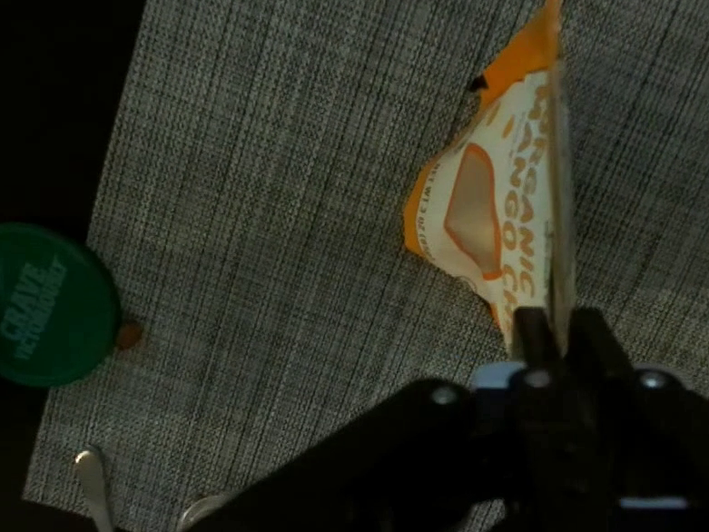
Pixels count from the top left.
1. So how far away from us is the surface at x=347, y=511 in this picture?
approximately 9.3 cm
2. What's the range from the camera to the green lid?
approximately 36.7 cm
